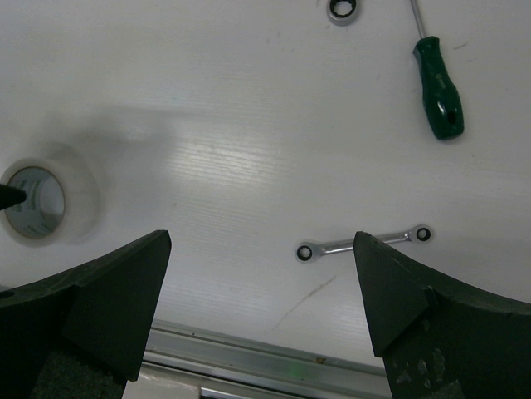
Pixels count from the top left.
> Robot, how far are your fingertips from the screwdriver at <441, 100>?
9.5 inches
